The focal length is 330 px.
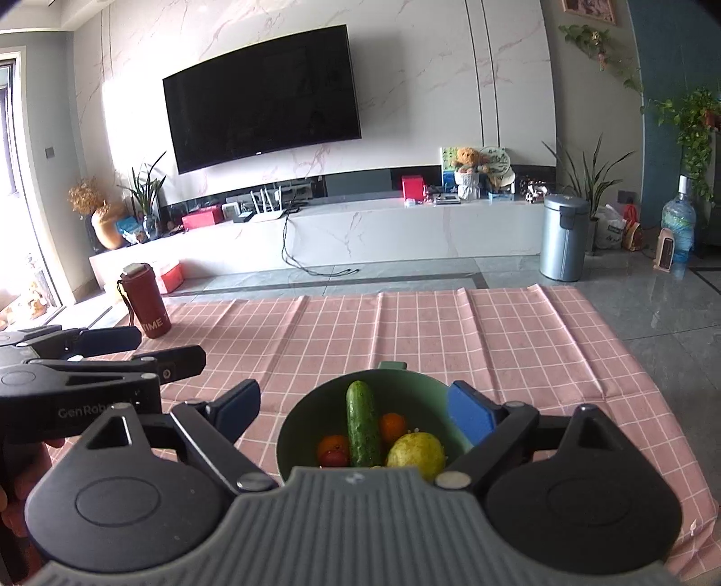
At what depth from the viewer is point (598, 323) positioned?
1.663ft

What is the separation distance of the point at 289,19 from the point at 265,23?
0.150m

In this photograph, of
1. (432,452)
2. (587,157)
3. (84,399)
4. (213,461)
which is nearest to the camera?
(213,461)

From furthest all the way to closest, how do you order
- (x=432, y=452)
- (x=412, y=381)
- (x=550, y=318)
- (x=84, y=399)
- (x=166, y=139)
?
1. (x=166, y=139)
2. (x=550, y=318)
3. (x=412, y=381)
4. (x=432, y=452)
5. (x=84, y=399)

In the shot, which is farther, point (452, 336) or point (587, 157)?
point (587, 157)

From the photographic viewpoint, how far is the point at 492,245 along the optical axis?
1.743 m

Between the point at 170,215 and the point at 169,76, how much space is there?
1.031 m

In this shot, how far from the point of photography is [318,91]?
1.556 m

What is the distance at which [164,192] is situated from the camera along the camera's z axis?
2.041 metres

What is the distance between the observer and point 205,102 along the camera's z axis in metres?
1.609

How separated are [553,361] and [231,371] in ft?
1.707

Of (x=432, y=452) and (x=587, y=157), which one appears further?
(x=587, y=157)

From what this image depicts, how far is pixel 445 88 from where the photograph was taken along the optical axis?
1.562 meters

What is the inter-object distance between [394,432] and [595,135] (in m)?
2.226

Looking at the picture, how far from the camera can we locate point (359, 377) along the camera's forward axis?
0.380 meters

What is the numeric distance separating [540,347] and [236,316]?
0.597 metres

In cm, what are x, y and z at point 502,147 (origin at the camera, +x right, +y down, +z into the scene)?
(85.3, -91.1, 168.5)

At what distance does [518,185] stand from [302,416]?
185.9cm

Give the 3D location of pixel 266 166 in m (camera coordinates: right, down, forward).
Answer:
(-0.542, -0.838, 1.902)

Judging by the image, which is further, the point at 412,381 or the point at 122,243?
the point at 122,243

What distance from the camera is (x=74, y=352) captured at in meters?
0.162

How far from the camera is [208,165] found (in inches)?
71.73

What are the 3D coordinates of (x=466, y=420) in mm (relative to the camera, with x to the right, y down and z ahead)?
(41, 43, 115)
